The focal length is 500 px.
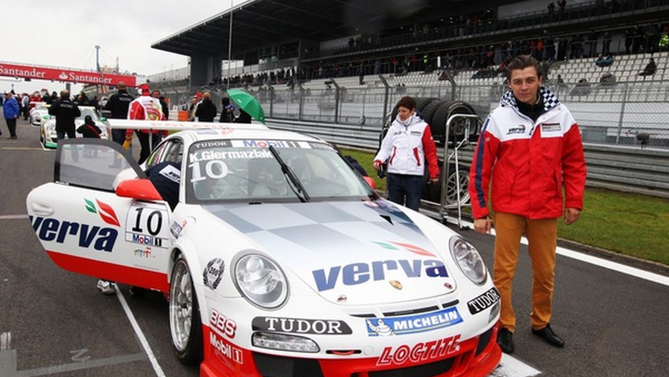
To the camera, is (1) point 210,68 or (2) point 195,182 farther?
(1) point 210,68

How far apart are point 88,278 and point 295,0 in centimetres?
3140

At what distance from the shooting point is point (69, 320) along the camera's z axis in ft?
11.4

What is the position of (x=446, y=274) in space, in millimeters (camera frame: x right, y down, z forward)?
(587, 450, 2586)

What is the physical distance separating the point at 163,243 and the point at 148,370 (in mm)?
788

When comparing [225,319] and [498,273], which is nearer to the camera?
[225,319]

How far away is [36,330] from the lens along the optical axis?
3311 mm

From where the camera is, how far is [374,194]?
3.76m

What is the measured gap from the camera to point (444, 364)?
7.70 feet

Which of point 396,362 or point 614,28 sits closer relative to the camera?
point 396,362

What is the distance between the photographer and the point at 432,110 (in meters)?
7.70

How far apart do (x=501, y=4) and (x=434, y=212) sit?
2462cm

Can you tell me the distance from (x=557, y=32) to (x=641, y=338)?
2403 centimetres

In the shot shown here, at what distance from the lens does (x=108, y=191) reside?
358 centimetres

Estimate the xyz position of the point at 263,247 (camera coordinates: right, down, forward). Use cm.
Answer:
(-36, 30, 254)

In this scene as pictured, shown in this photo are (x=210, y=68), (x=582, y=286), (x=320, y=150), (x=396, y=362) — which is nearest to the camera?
(x=396, y=362)

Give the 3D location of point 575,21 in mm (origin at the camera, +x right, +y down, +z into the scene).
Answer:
(11242, -7778, 23174)

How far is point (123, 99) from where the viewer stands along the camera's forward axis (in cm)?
1142

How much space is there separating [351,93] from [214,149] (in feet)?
49.1

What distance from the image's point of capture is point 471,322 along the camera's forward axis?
2.40m

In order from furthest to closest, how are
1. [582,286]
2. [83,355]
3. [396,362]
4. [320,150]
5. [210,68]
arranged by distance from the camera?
[210,68] → [582,286] → [320,150] → [83,355] → [396,362]

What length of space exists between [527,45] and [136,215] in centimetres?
2469

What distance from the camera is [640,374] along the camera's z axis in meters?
3.00
